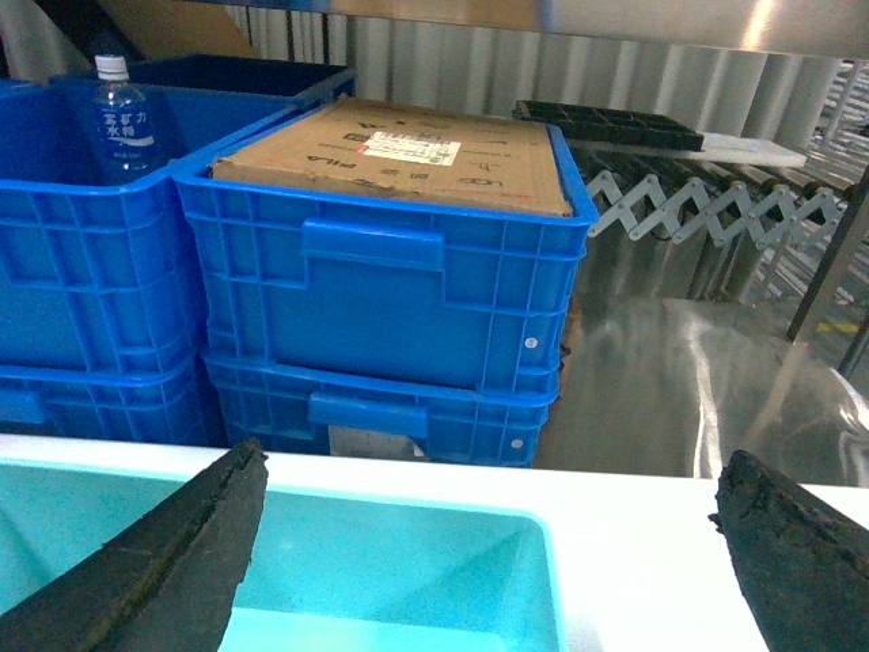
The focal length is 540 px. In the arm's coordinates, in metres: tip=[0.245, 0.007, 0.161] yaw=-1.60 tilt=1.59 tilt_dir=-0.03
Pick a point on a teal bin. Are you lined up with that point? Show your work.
Teal bin: at (545, 542)
Spot straight below the gripper: (465, 637)
Gap right in the image ≈ 0.050 m
Gap up in the image ≈ 0.110 m
Image right, in the arm's axes = (cos(yaw), sin(yaw)) = (cos(-1.60), sin(-1.60)) = (-0.029, -1.000)
Image up, in the arm's axes = (-sin(yaw), cos(yaw)) = (1.000, -0.029)
Move = gap right × image right + gap up × image up = 0.050 × (-0.029, -1.000) + 0.110 × (1.000, -0.029) = (0.109, -0.053) m
Target = tip + move = (0.245, 0.007) + (0.109, -0.053) = (0.354, -0.046) m
Distance to move = √(0.109² + (-0.053)²) = 0.121 m
Lined up (within 0.02 m)? 0.121 ≥ 0.02, so no
